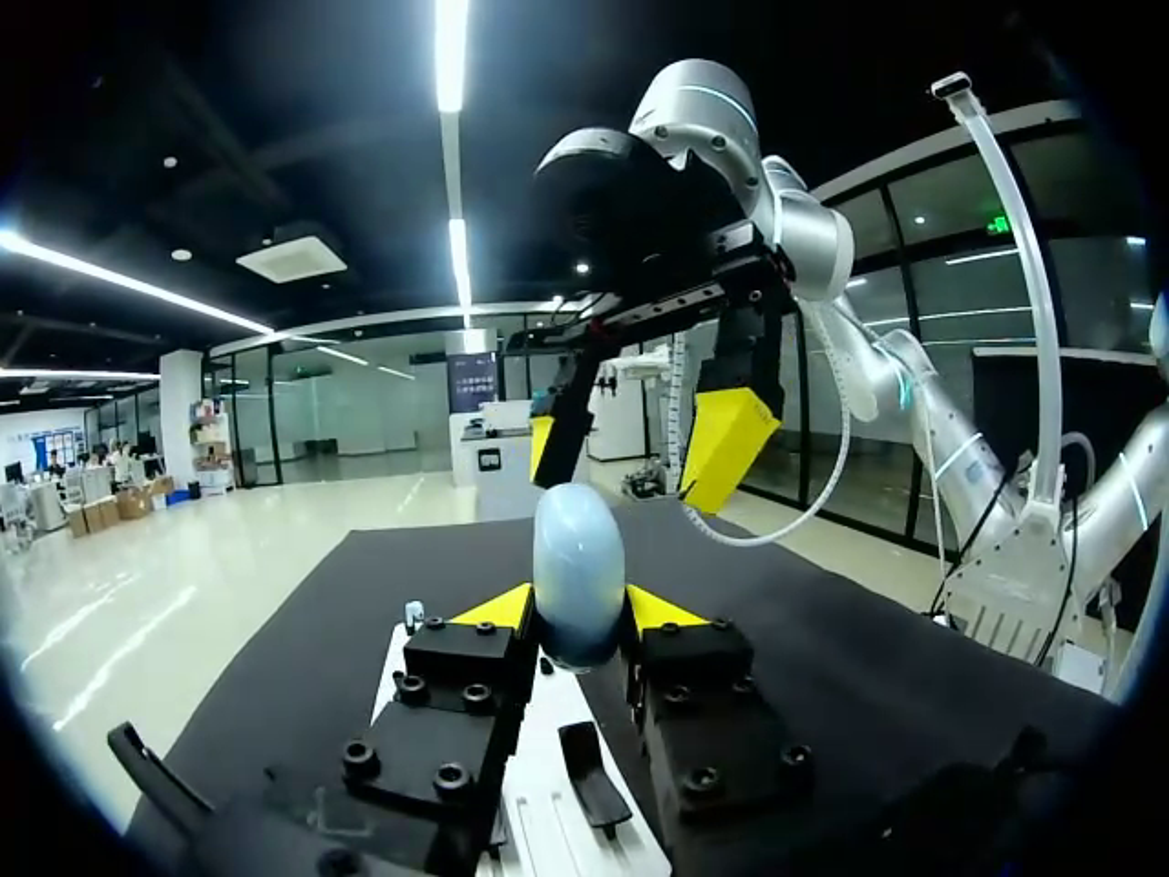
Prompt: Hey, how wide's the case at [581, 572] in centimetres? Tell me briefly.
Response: I'd put it at 2.4 centimetres.

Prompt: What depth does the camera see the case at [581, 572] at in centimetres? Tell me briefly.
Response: It's 9.4 centimetres away.

